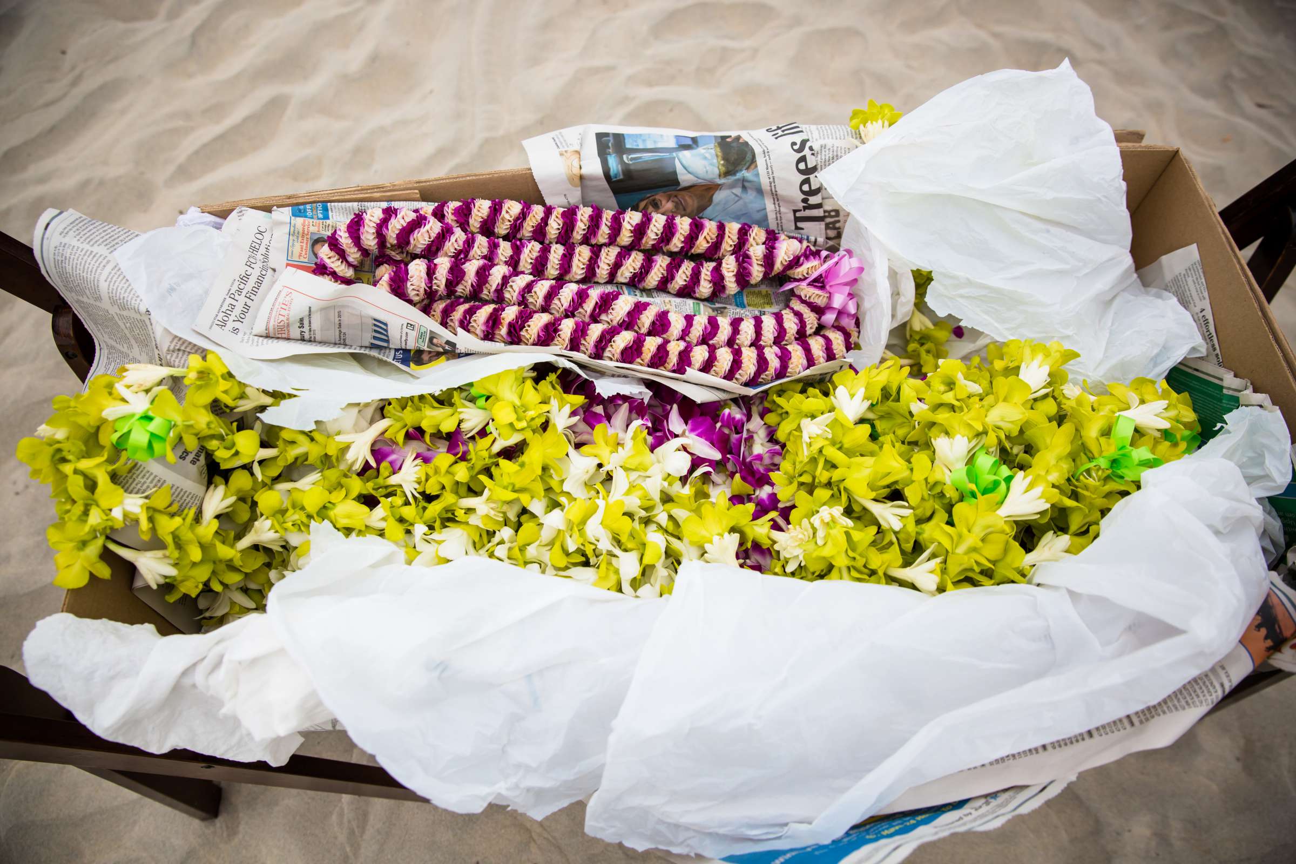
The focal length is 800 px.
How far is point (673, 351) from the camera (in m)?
0.699
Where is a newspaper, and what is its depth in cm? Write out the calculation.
Position in the image: (699, 173)
Edge pixels: (528, 160), (828, 193)
Size in pixels = √((828 - 528)² + (193 - 160)²) = 302 px
Real size ≈ 30.0 cm
Distance = focal length · real size / size in pixels = 800 · 30.0 / 302 = 79.5 cm
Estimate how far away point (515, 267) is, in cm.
74.0
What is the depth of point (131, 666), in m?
0.528
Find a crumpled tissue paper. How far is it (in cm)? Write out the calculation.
Position in the image: (1014, 222)
Edge pixels: (895, 126), (1182, 356)
Size in pixels = √((1182 - 895)² + (356 - 126)²) = 368 px
Real size ≈ 33.4 cm
Distance = focal length · real size / size in pixels = 800 · 33.4 / 368 = 72.6 cm
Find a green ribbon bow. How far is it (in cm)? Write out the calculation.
Position in the image: (1124, 455)
Edge pixels: (1076, 469), (1186, 437)
Size in pixels = √((1186 - 1076)² + (469 - 437)²) = 115 px
Real size ≈ 8.5 cm
Distance = focal length · real size / size in pixels = 800 · 8.5 / 115 = 59.1 cm
